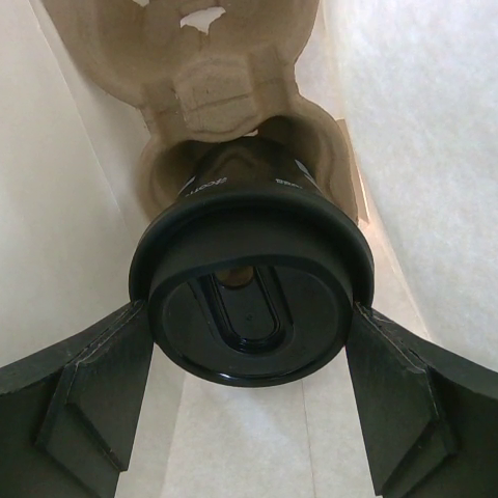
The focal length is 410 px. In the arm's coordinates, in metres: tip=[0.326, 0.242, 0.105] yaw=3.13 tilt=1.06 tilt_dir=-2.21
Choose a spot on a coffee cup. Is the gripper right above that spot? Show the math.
Coffee cup: pixel (248, 301)
Going straight down, the gripper lands at: (243, 299)
Offset right in the image: about -0.011 m
Offset up in the image: about 0.003 m
Image right, in the arm's axes = (cos(yaw), sin(yaw)) = (cos(3.13), sin(3.13)) = (-1.000, 0.012)
Image up, in the arm's axes = (-sin(yaw), cos(yaw)) = (-0.012, -1.000)
Move = offset right * image right + offset up * image up = -0.011 * (-1.000, 0.012) + 0.003 * (-0.012, -1.000) = (0.011, -0.003) m
New position = tip + move = (0.326, 0.242) + (0.011, -0.003) = (0.337, 0.239) m
Distance to move = sqrt(0.011^2 + (-0.003)^2) = 0.011 m
Lined up (within 0.02 m)? 0.011 < 0.02, so yes
